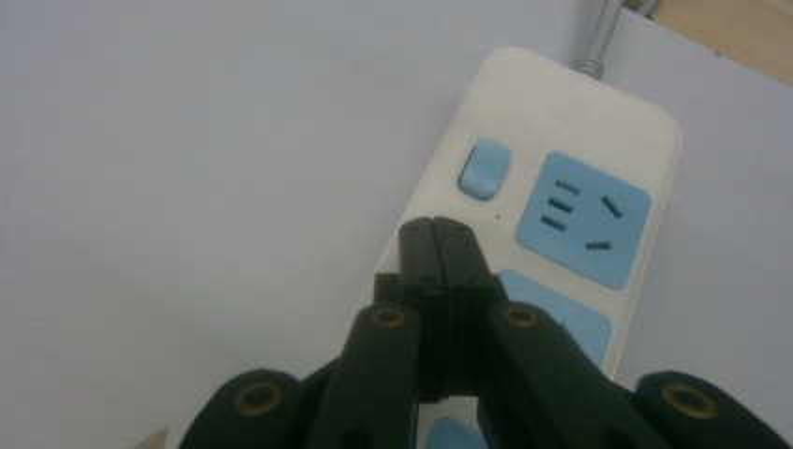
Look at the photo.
Query: What's the minimum gripper opening that fits around the light blue switch at x=479, y=180?
Result: About 1.2 cm
Query: Taking depth into account, what's the distance between the light blue switch at x=479, y=180 and the white power strip at x=548, y=173?
Result: About 2.3 cm
